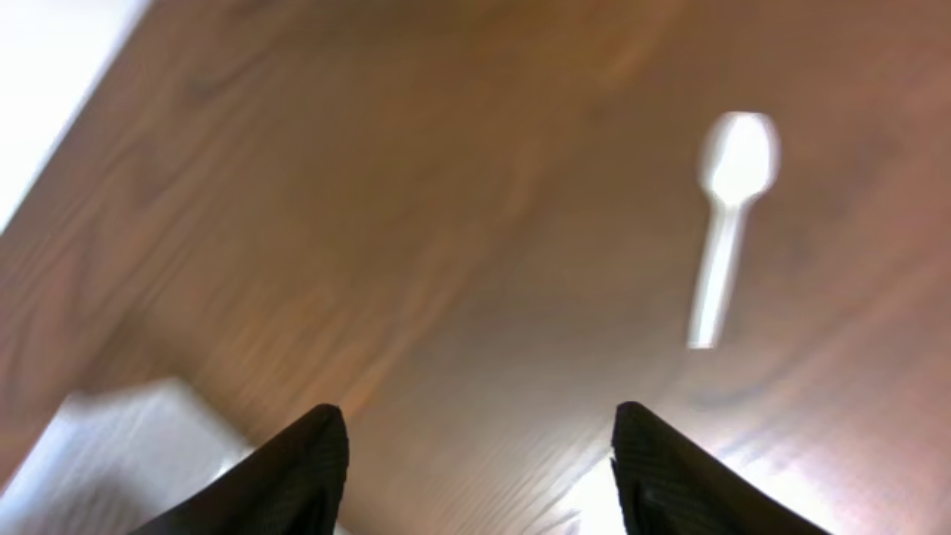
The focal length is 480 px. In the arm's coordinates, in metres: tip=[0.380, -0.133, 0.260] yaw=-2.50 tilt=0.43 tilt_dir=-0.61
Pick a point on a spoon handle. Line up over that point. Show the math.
Spoon handle: pixel (724, 235)
Where the gripper would land: (524, 303)
Gap right in the picture ≈ 0.141 m
Gap up in the picture ≈ 0.052 m
Picture right, in the arm's axes = (cos(yaw), sin(yaw)) = (cos(-2.50), sin(-2.50)) = (-0.801, -0.598)
Picture up, in the arm's axes = (-sin(yaw), cos(yaw)) = (0.598, -0.801)
Move = gap right × picture right + gap up × picture up = 0.141 × (-0.801, -0.598) + 0.052 × (0.598, -0.801) = (-0.082, -0.126) m
Goal = tip + move = (0.380, -0.133) + (-0.082, -0.126) = (0.298, -0.259) m
Distance to move = √((-0.082)² + (-0.126)²) = 0.150 m
Already lined up (within 0.02 m)? 0.150 ≥ 0.02, so no
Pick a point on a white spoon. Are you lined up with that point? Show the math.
White spoon: pixel (740, 153)
Where the gripper would land: (524, 303)
Gap right in the picture ≈ 0.151 m
Gap up in the picture ≈ 0.108 m
Picture right, in the arm's axes = (cos(yaw), sin(yaw)) = (cos(-2.50), sin(-2.50)) = (-0.801, -0.598)
Picture up, in the arm's axes = (-sin(yaw), cos(yaw)) = (0.598, -0.801)
Move = gap right × picture right + gap up × picture up = 0.151 × (-0.801, -0.598) + 0.108 × (0.598, -0.801) = (-0.056, -0.177) m
Goal = tip + move = (0.380, -0.133) + (-0.056, -0.177) = (0.324, -0.310) m
Distance to move = √((-0.056)² + (-0.177)²) = 0.186 m
Lined up (within 0.02 m)? 0.186 ≥ 0.02, so no
